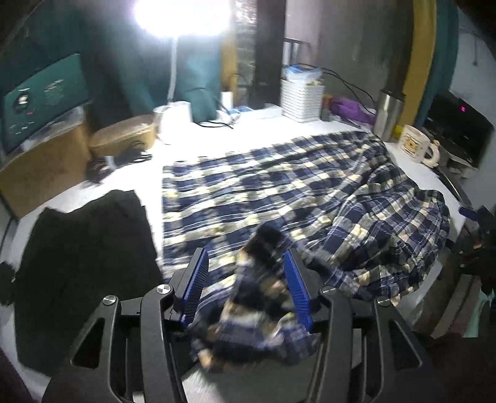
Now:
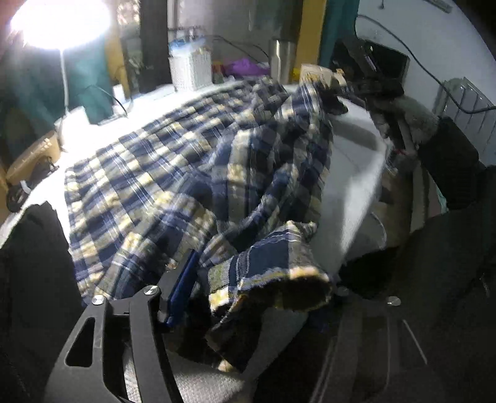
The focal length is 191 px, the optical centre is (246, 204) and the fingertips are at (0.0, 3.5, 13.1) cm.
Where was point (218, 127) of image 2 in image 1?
[326, 184]
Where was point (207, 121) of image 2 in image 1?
[316, 172]
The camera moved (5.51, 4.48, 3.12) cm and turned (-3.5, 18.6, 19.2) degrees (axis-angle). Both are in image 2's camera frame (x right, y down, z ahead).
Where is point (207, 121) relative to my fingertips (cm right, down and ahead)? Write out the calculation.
In image 1: (316, 172)
Lens distortion: too large to triangulate
Depth by eye ≈ 28.9 cm
Right of the camera ≈ -6.4 cm
Down from the camera ≈ -13.7 cm
From the fingertips = (right, down, depth) − fingertips = (-6.4, -13.7, 28.9) − (0.0, 3.5, 13.1) = (-6.4, -17.2, 15.8) cm
Between the fingers? no
